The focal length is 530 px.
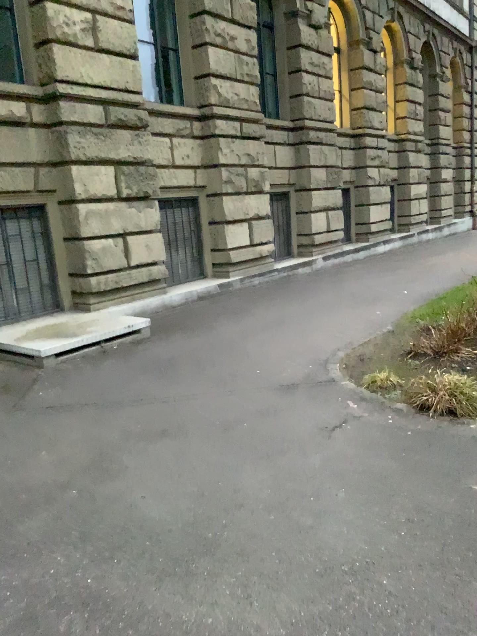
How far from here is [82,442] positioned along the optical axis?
365 centimetres

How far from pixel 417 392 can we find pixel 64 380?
304 cm

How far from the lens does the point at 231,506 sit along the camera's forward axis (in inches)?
108

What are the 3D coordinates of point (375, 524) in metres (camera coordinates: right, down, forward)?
(0.66, 1.02, 2.52)

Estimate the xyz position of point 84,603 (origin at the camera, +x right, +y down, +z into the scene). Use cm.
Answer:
(-62, 118, 213)

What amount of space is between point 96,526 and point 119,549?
0.79ft

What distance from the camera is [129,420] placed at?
13.1ft

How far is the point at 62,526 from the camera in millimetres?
2670

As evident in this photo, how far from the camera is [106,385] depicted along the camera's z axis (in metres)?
4.66

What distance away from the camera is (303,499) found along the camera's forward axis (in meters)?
2.77

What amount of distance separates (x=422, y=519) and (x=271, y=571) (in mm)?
801

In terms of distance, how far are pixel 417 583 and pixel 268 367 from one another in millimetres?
2852

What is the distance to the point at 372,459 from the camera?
3137 mm

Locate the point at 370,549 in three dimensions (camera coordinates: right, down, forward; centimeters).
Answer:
(59, 106, 234)

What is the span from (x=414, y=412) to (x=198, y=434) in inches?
61.3

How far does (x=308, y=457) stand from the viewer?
3230 mm

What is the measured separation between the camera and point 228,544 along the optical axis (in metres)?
2.45
